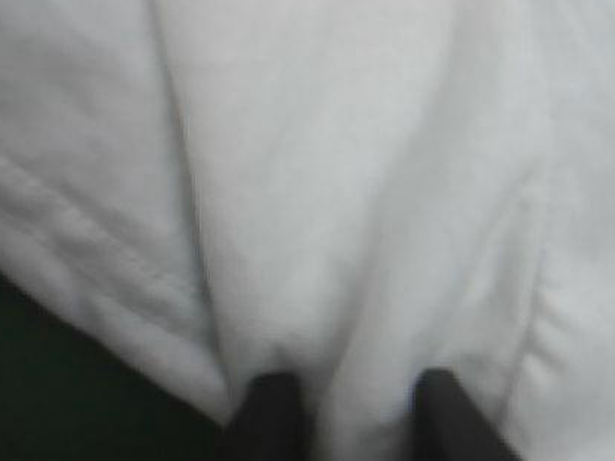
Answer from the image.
- Estimate depth: the T-shirt at (475, 136).
[a] 111mm
[b] 55mm
- a
- Along the viewing direction, how far away is point (581, 294)?
[a] 116mm
[b] 166mm
- a
- If I'm looking through this camera, how far away is point (181, 288)?
[a] 63mm
[b] 106mm
- b
- What's the range from the camera to point (433, 117)?
[a] 1132mm
[b] 241mm
[c] 522mm
[d] 111mm
- d
- what depth is point (198, 179) at
[a] 65mm
[b] 101mm
- b
- Could you estimate how far point (218, 73) is from the camera?
[a] 560mm
[b] 100mm
[c] 177mm
[d] 315mm
- b
